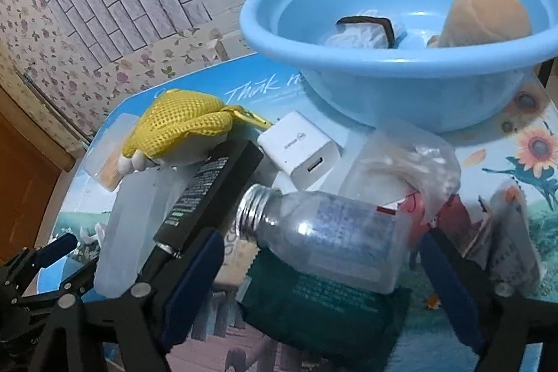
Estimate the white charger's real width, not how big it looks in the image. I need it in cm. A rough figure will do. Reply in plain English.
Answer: A grasp on the white charger requires a jaw opening of about 5 centimeters.
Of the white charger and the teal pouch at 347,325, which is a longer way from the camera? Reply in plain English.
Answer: Of the pair the white charger and the teal pouch at 347,325, the one farther out is the white charger.
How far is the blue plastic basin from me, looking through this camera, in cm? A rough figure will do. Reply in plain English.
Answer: The blue plastic basin is at a depth of 13 centimeters.
